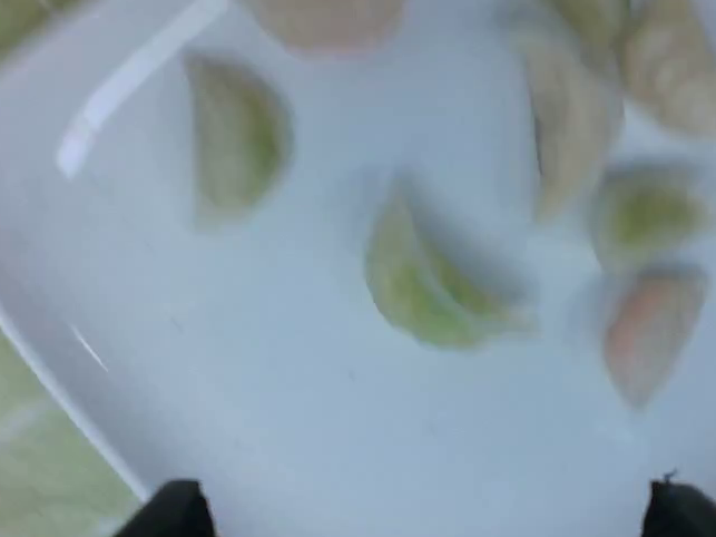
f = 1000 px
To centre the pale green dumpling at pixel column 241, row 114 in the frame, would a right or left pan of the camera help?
left
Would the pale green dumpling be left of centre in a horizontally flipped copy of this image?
no
